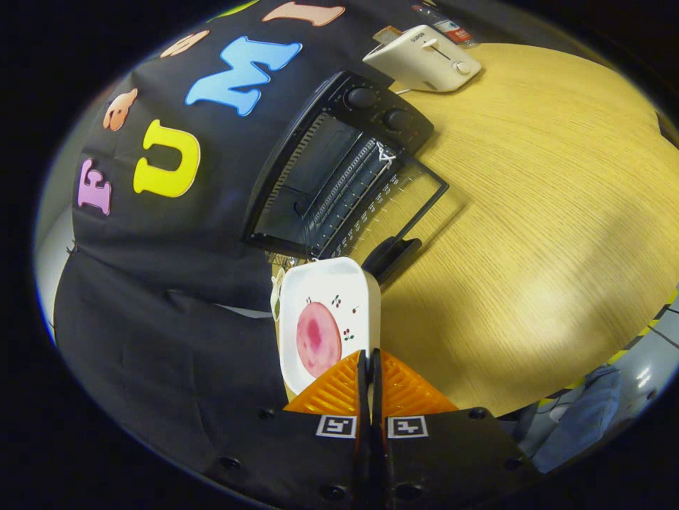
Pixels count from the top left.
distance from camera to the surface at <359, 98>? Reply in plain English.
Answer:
The surface at <359, 98> is at a depth of 8.5 in.
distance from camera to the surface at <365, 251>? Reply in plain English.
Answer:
The surface at <365, 251> is at a depth of 14.3 in.
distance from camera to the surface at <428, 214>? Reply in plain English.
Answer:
The surface at <428, 214> is at a depth of 10.5 in.
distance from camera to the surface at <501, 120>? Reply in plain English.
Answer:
The surface at <501, 120> is at a depth of 7.6 in.
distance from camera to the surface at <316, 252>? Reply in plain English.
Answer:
The surface at <316, 252> is at a depth of 16.4 in.
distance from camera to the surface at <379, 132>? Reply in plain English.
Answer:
The surface at <379, 132> is at a depth of 10.6 in.
